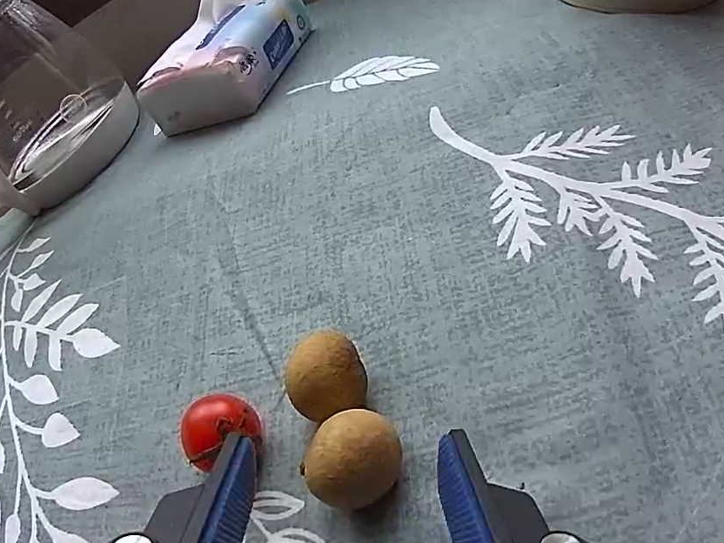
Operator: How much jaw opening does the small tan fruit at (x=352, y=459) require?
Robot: 0.025 m
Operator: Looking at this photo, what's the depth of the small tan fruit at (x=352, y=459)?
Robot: 0.134 m
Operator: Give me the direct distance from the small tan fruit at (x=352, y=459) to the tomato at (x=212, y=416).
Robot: 0.053 m
